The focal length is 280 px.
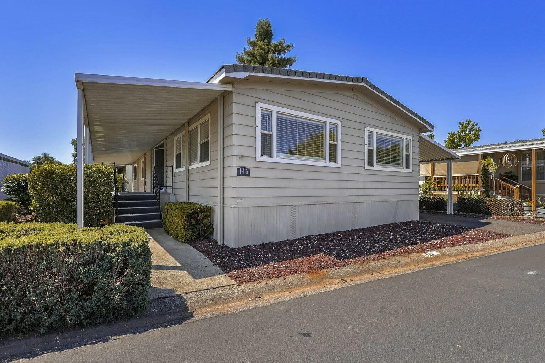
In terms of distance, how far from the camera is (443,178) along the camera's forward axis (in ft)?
53.9

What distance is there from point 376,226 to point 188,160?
626cm

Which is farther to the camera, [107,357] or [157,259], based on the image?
[157,259]

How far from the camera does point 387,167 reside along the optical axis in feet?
30.9

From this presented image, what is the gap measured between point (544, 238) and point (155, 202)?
40.4 ft

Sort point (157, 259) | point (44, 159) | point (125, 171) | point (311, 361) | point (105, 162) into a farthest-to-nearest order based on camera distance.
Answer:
point (44, 159), point (125, 171), point (105, 162), point (157, 259), point (311, 361)

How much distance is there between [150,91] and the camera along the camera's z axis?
18.7 feet

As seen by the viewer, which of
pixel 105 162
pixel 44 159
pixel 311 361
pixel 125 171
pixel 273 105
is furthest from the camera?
pixel 44 159

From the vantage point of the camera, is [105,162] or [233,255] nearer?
[233,255]

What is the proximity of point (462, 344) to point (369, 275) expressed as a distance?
87.1 inches

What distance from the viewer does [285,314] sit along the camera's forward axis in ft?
10.9

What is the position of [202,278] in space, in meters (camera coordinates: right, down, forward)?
(-1.10, 1.53, 4.41)

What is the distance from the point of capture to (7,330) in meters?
2.74

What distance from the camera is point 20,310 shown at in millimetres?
2713

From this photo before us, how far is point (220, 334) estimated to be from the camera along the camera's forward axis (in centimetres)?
286

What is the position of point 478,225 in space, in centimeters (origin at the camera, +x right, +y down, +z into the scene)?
(725, 154, 987)

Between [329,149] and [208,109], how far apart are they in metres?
3.45

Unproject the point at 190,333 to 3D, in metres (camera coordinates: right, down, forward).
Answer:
(-0.84, 1.56, 2.89)

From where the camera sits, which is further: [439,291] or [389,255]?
[389,255]

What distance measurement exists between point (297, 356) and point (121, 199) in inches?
363

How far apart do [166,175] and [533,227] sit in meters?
13.3

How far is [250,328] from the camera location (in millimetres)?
2984

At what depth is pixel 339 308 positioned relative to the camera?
348cm
